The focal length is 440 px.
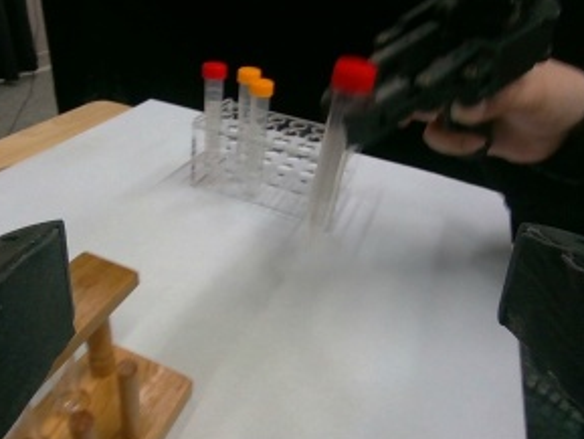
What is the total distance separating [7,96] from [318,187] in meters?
2.41

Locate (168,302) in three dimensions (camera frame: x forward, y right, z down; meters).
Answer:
(0.318, -0.092, 0.062)

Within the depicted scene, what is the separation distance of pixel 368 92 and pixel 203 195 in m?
0.26

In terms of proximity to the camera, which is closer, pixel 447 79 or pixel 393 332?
pixel 447 79

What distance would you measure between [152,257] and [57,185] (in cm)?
15.5

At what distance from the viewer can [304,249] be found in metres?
0.40

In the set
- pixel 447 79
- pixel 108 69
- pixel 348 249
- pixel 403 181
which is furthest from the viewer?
pixel 108 69

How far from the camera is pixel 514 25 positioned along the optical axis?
0.25m

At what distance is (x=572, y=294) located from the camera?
0.08 m

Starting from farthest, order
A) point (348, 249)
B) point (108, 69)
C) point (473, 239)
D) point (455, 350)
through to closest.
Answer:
point (108, 69), point (473, 239), point (348, 249), point (455, 350)

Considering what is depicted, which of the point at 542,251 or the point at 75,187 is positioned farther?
the point at 75,187

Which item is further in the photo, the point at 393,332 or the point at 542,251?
the point at 393,332

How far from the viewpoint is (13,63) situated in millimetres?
2161

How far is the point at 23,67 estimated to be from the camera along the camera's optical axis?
2.26 m

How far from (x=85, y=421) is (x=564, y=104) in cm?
31.8

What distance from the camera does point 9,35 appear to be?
6.834ft

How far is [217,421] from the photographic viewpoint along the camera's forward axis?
9.80 inches

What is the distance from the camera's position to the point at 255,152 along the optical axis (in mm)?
421

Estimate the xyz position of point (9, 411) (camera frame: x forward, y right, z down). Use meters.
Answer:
(0.065, -0.045, 0.031)

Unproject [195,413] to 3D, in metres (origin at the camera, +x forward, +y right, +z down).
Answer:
(0.250, -0.057, 0.113)

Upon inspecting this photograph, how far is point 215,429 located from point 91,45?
4.792 ft

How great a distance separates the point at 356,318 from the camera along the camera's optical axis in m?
0.34

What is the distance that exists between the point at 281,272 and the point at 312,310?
1.83 inches
